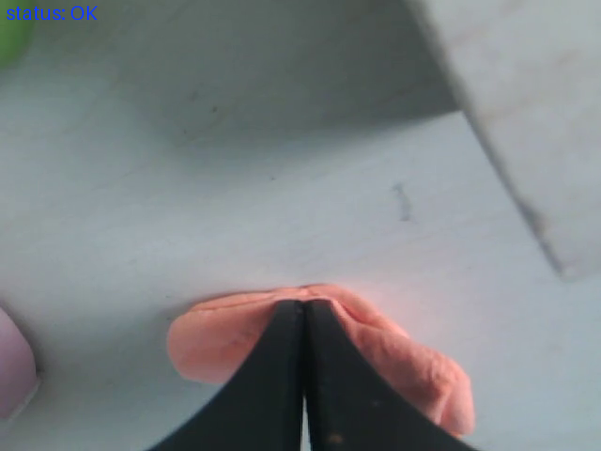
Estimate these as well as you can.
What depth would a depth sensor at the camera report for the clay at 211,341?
4.4 inches.
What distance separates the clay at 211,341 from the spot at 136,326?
0.9 inches.
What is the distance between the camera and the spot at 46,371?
5.3 inches.
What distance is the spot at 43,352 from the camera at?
5.1 inches.
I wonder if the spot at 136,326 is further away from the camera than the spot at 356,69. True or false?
True.
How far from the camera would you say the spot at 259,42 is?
3.2 inches.
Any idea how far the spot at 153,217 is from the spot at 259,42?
1.8 inches.
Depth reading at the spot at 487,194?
3.5 inches.
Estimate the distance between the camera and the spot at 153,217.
4.0 inches.
